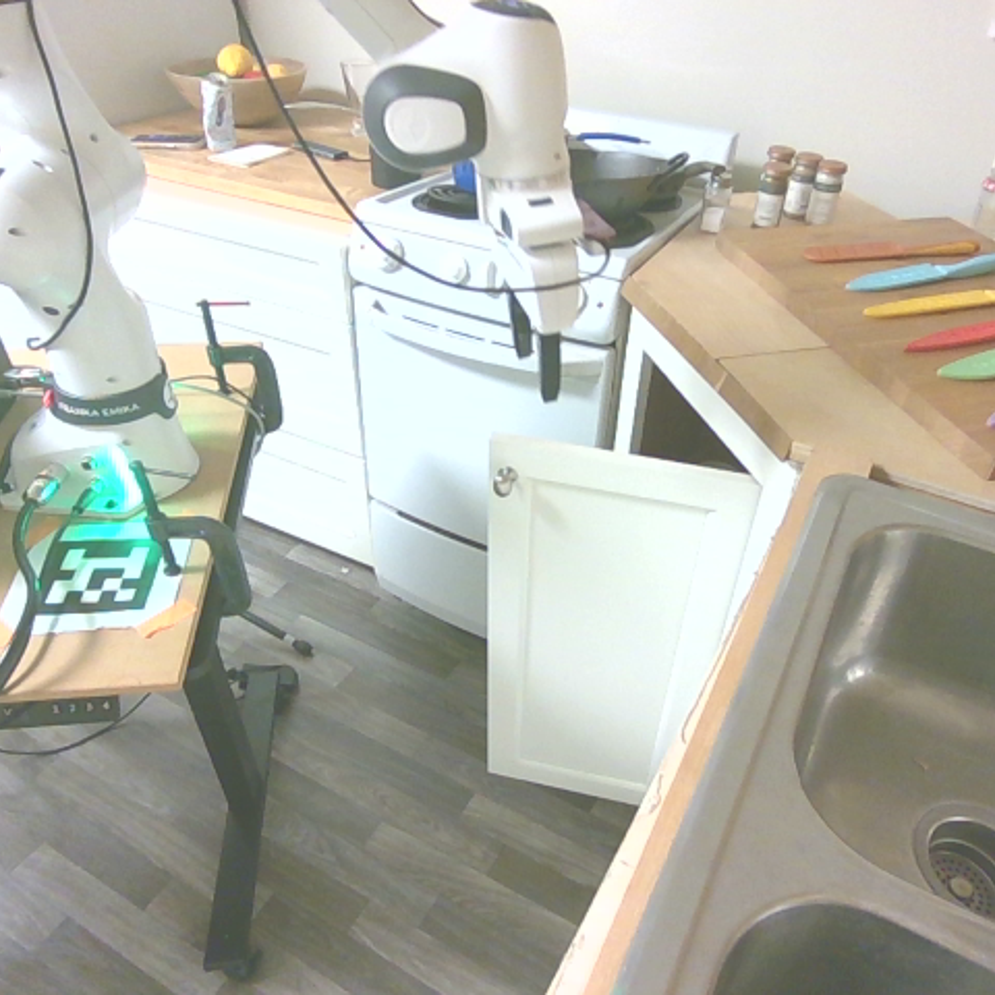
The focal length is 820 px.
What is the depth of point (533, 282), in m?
0.723
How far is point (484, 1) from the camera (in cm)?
66.5
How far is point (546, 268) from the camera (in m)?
0.720
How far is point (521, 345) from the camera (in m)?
0.911
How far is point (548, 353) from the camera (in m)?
0.815
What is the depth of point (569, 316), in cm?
74.6
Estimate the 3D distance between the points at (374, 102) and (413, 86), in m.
0.039
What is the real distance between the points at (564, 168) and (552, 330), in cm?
14.7
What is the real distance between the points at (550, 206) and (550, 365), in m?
0.164
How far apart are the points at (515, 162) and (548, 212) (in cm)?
5.3
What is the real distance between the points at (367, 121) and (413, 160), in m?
0.050
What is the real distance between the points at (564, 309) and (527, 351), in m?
0.179
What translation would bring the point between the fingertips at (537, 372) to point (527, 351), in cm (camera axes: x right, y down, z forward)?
-1.1, -2.8, 2.8
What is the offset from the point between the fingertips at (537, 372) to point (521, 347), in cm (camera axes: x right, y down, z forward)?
-1.8, -3.1, 2.3
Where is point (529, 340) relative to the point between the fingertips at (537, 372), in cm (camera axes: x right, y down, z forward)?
-0.9, -3.8, 2.1
